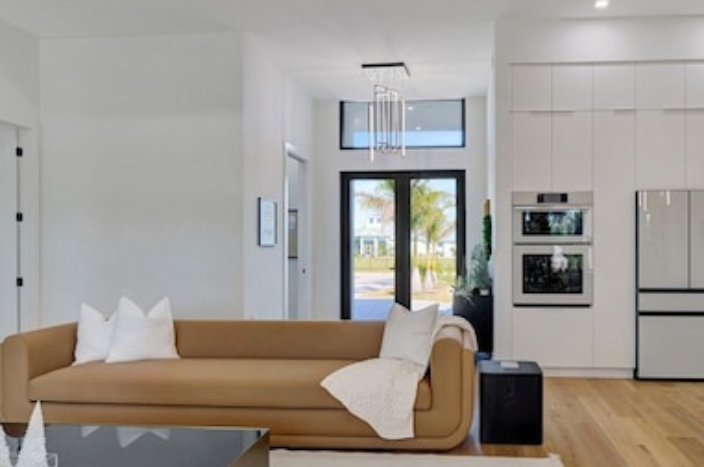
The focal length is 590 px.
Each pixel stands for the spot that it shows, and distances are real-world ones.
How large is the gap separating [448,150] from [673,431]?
526 cm

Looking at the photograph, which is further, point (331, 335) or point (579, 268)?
point (579, 268)

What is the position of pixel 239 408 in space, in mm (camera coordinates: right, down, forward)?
(-615, 988, 3378)

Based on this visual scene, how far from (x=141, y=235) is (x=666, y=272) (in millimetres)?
4934

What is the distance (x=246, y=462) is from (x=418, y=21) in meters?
4.31

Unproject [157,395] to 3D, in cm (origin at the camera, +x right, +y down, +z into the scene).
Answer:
(-108, 93, 348)

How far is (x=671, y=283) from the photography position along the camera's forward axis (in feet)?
16.3

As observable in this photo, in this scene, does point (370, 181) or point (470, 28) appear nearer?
point (470, 28)

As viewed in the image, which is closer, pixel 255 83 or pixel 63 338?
pixel 63 338

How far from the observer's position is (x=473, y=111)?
8.12m

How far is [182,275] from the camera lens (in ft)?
19.4

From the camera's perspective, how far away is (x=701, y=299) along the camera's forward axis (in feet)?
16.1

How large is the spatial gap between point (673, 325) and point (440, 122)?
444cm

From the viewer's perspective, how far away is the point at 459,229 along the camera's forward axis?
811 centimetres

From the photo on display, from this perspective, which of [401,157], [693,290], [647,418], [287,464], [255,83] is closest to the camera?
[287,464]

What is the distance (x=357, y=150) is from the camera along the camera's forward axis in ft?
27.8

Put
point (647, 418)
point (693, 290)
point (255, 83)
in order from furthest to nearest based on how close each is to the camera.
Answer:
point (255, 83)
point (693, 290)
point (647, 418)

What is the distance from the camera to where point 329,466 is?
3106mm

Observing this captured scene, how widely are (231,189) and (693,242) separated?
14.1 feet

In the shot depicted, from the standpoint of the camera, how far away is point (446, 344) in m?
3.25

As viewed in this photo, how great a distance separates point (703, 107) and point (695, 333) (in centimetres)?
205

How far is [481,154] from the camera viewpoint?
26.3 ft

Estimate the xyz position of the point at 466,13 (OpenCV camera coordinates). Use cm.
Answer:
(104, -195, 522)
